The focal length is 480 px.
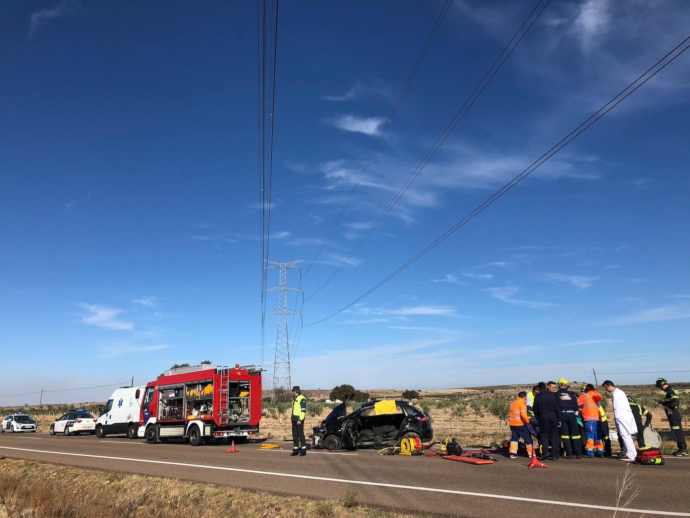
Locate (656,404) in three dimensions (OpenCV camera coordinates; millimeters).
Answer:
(26969, 12581, 41281)

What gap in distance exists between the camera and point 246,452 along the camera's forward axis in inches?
643

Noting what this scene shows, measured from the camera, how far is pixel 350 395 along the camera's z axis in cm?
7075

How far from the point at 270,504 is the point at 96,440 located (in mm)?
20659

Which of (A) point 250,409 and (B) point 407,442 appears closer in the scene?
(B) point 407,442

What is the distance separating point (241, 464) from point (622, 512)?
9529 millimetres

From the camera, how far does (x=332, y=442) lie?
53.0 feet

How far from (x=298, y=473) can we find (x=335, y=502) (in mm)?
3631

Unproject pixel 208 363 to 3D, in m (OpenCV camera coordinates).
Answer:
(-6.31, 4.82, 21.97)

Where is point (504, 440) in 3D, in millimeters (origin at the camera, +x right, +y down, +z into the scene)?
(4876, 5559, 14562)

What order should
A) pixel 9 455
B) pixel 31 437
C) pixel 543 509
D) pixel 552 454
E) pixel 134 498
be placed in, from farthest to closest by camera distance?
pixel 31 437 > pixel 9 455 > pixel 552 454 > pixel 134 498 > pixel 543 509

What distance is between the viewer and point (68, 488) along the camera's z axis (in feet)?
31.6

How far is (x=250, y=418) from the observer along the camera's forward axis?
20891 mm

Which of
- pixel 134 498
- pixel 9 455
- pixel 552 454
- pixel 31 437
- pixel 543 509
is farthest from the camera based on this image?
pixel 31 437

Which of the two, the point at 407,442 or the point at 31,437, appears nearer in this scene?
the point at 407,442

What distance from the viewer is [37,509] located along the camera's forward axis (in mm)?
7895

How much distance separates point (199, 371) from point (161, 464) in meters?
7.58

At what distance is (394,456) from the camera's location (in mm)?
13891

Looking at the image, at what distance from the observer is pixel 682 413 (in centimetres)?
3064

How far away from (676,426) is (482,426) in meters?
16.9

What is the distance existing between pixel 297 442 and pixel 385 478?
5.20 m

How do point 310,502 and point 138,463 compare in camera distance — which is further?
point 138,463

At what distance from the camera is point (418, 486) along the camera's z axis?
927cm
